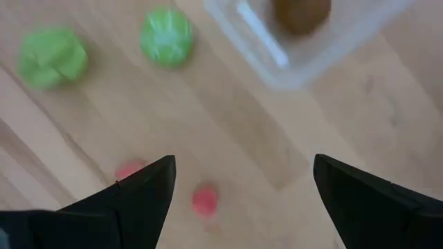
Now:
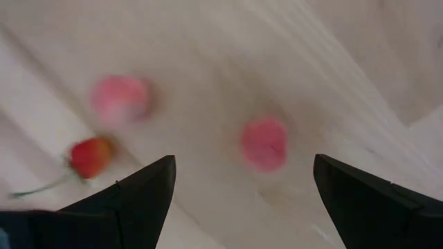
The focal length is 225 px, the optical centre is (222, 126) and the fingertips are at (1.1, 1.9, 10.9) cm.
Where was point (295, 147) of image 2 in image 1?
[224, 203]
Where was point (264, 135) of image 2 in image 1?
[204, 198]
